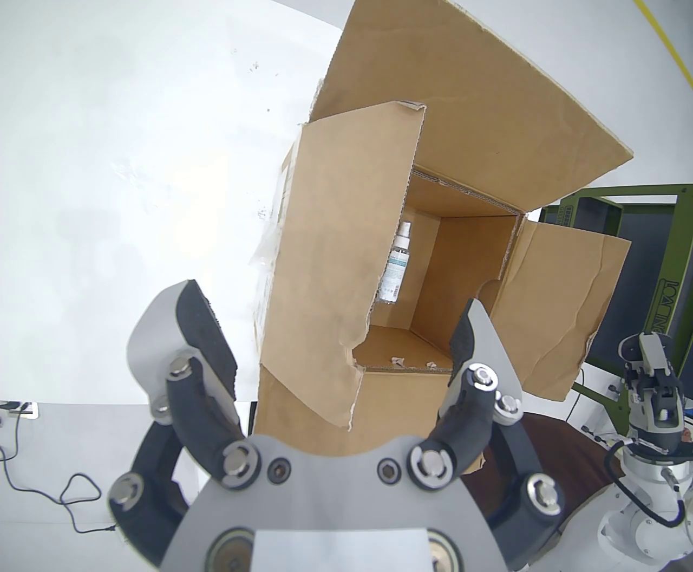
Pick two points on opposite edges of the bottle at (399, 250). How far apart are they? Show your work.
Physical span ~ 14.1 cm
Edges: (385, 302), (408, 221)
Apparent span = sqrt((408 - 385)**2 + (302 - 221)**2) = 84 px
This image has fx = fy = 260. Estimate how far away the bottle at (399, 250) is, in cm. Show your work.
Depth = focal length * physical span / apparent span = 260 * 14.1 / 84 = 43.6 cm
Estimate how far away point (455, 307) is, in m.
0.425
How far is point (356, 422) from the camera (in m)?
0.290
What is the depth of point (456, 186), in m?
0.297
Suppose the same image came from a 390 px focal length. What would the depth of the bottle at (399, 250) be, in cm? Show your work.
Depth = focal length * physical span / apparent span = 390 * 14.1 / 84 = 65.5 cm
